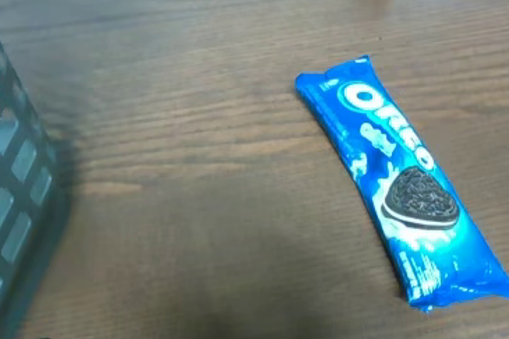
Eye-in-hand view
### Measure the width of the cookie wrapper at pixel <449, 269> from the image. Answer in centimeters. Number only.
4.8

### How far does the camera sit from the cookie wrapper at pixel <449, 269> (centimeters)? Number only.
24.2

